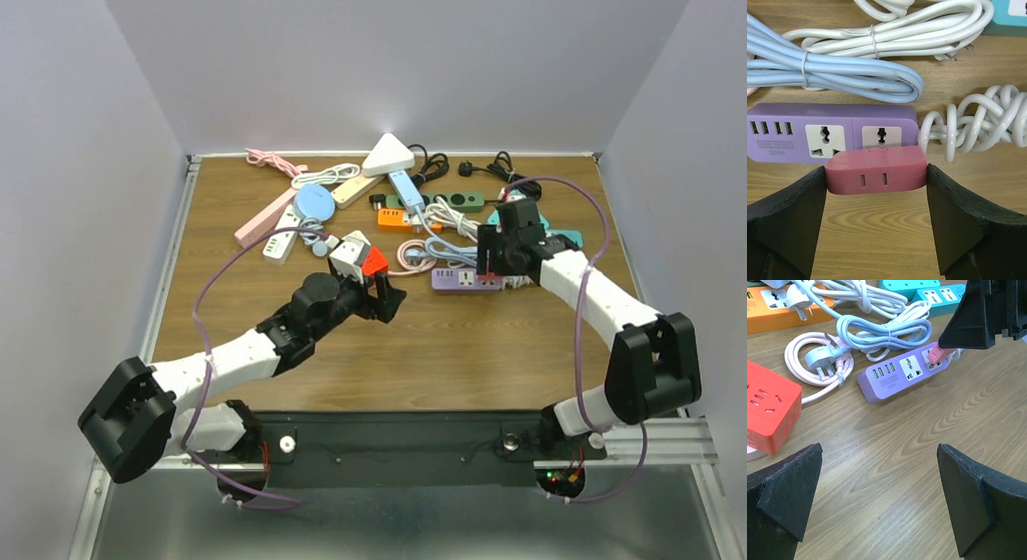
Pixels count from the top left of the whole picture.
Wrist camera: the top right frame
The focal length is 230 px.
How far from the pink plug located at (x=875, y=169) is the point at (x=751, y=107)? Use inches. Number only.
6.8
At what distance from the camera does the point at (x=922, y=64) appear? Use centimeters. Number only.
22.4
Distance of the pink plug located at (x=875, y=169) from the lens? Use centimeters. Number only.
13.6
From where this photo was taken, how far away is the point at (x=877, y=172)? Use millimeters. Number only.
136
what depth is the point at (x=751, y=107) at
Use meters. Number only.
0.235
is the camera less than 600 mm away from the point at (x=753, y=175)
yes
